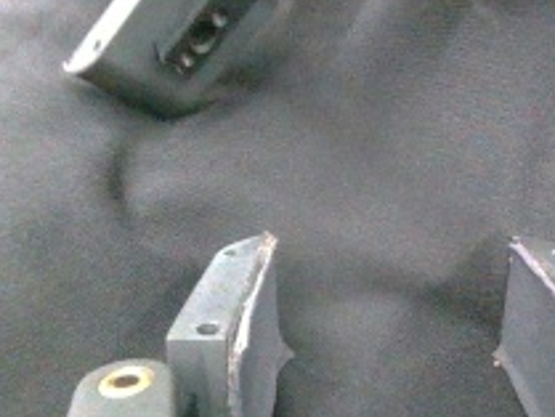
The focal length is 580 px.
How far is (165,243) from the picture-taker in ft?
0.433

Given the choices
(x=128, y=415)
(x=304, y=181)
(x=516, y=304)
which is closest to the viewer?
(x=128, y=415)

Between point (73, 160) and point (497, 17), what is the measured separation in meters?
0.128

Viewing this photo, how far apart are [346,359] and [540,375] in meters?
0.033

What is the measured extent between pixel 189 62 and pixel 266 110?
0.027m

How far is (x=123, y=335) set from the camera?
11.3 centimetres

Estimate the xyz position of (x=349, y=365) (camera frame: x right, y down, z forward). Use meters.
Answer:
(0.013, 0.027, 0.098)

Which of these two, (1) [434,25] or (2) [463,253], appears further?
(1) [434,25]

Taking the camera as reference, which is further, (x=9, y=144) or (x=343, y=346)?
(x=9, y=144)

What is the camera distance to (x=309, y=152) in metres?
0.154

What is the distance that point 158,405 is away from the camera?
0.066 m

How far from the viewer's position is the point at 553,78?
0.155 metres

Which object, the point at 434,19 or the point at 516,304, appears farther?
the point at 434,19

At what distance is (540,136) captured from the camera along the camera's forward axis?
13.8cm

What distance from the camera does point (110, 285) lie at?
12.2 centimetres

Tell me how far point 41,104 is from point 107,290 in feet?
0.253

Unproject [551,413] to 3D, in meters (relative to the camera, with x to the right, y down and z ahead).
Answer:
(0.040, 0.030, 0.079)

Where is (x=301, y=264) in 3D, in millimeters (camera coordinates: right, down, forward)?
(5, 12, 120)

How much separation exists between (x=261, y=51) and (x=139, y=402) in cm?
14.1

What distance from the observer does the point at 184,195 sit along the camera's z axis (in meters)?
0.145

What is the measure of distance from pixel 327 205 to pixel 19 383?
0.235 feet

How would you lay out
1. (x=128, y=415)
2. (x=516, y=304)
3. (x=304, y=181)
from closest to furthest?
1. (x=128, y=415)
2. (x=516, y=304)
3. (x=304, y=181)

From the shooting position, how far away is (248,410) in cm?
7.7
